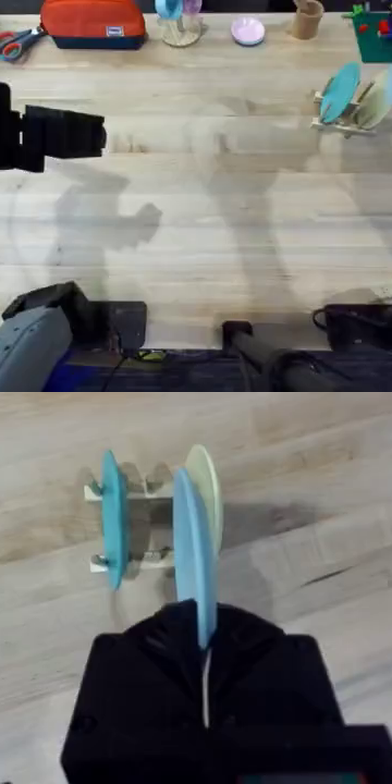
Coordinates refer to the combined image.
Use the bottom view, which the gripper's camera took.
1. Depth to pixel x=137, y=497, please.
38.7 cm
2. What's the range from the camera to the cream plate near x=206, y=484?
29.9 cm
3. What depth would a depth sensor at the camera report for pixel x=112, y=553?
32.6 cm
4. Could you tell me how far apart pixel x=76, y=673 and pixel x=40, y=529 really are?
14.6 cm
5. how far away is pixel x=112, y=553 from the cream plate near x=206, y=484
9.5 cm
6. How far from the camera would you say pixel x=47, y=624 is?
39.4 cm
